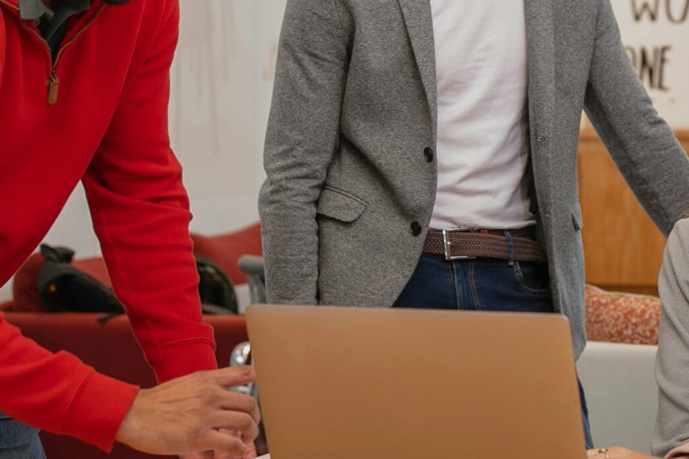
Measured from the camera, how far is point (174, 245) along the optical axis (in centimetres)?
208

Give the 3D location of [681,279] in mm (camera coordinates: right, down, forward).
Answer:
(498, 75, 2195)

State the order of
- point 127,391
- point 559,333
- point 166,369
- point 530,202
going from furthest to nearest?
point 530,202 > point 166,369 > point 127,391 > point 559,333

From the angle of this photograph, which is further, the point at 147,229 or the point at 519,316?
the point at 147,229

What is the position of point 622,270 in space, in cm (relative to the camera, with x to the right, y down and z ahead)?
(105, 16, 562)

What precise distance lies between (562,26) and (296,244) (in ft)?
1.82

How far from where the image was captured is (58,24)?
1.83 metres

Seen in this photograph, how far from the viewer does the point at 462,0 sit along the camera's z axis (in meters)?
2.37

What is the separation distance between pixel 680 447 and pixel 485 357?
1.55ft

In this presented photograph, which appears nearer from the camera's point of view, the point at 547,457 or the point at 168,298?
the point at 547,457

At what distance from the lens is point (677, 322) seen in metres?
2.17

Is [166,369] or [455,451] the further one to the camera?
[166,369]

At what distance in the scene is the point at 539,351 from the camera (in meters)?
1.36

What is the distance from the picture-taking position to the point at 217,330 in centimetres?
363

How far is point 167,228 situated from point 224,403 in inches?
18.2

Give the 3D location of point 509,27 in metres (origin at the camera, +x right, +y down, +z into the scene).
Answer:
(0.26, -0.32, 2.37)

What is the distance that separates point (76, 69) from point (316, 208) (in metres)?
0.59

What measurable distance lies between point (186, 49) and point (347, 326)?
413cm

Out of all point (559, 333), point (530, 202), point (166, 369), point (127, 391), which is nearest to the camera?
point (559, 333)

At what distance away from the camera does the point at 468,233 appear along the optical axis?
7.74 feet

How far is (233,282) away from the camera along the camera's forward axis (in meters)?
5.19

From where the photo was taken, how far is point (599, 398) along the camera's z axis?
297 cm

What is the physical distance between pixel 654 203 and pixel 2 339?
4.16 feet
